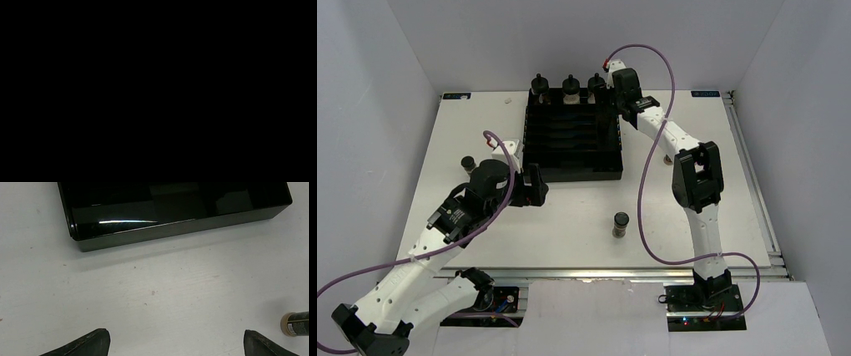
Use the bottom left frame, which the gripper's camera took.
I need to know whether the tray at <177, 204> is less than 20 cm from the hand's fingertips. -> No
